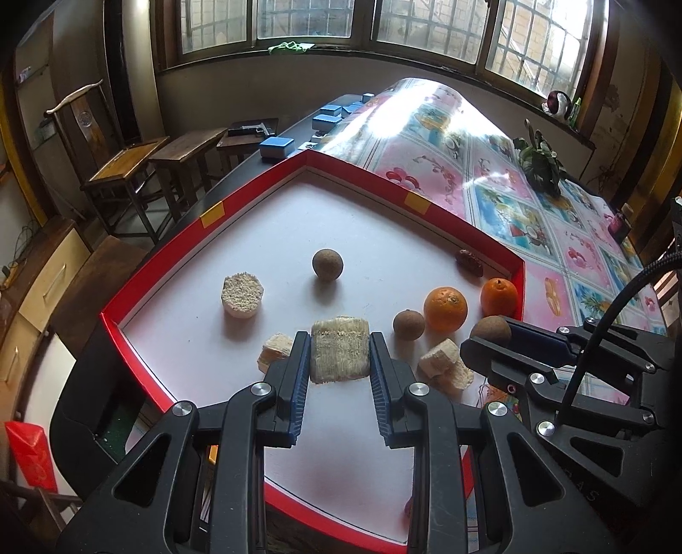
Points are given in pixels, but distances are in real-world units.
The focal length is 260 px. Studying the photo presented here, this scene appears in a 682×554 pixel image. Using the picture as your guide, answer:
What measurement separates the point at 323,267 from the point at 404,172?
8.01 inches

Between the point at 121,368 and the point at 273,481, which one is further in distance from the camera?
the point at 121,368

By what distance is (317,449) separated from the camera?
0.427 ft

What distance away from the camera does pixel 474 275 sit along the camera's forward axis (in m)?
0.224

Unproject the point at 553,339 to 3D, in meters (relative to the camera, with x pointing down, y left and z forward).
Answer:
(0.032, -0.113, 0.101)

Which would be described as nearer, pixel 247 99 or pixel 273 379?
pixel 273 379

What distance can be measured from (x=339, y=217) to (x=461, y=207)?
0.175 meters

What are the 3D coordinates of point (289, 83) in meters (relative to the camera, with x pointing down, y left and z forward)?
(-1.017, 0.252, 1.079)

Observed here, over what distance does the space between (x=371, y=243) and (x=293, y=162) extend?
123 mm

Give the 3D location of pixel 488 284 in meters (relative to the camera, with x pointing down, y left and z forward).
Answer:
(0.004, -0.124, 0.191)

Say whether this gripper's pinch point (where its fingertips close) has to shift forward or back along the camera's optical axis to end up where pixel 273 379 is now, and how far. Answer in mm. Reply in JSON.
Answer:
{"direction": "back", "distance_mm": 45}

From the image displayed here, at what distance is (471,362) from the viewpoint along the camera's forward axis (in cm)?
12.0

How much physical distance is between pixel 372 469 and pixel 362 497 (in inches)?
0.77

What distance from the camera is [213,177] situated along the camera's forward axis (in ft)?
4.479

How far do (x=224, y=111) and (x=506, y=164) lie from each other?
5.010 ft

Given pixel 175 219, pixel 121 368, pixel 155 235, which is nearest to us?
pixel 121 368

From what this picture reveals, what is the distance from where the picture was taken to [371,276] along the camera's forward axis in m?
0.206

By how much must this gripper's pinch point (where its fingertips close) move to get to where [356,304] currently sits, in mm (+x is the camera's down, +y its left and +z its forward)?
(-16, -14, 59)

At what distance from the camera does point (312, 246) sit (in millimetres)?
217

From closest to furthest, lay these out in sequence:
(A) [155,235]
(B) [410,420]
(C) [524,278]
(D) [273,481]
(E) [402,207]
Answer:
1. (B) [410,420]
2. (D) [273,481]
3. (C) [524,278]
4. (E) [402,207]
5. (A) [155,235]

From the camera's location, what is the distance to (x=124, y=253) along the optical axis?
0.575 metres

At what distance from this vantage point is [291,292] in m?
0.188

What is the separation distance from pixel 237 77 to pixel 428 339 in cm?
159.9

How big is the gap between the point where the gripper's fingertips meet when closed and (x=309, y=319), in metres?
0.052

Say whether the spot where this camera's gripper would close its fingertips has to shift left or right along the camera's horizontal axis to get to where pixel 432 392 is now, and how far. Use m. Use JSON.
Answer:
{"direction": "right", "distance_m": 0.031}

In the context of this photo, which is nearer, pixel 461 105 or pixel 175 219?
pixel 461 105

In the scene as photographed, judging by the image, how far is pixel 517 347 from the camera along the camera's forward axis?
4.75 inches
